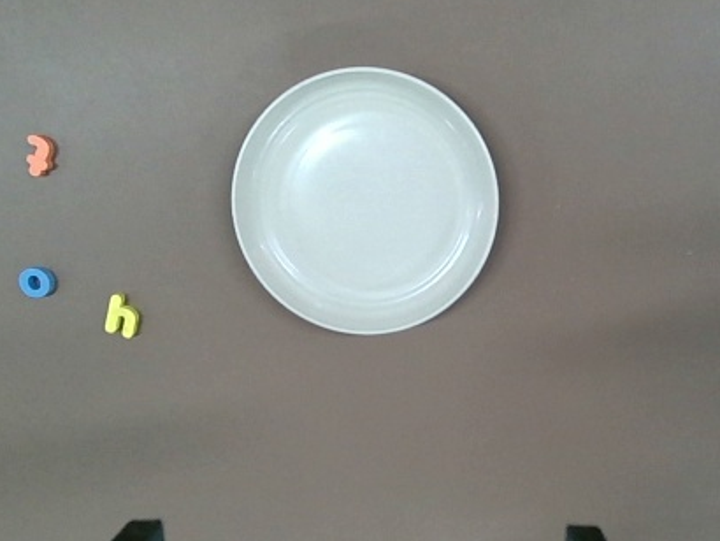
The camera depth at pixel (215, 469) is sixty centimetres.
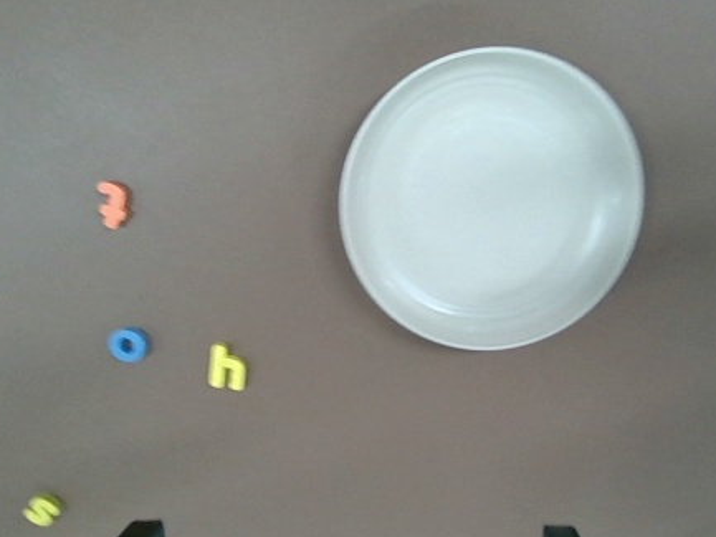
The camera depth at pixel (224, 73) is forty-three centimetres.
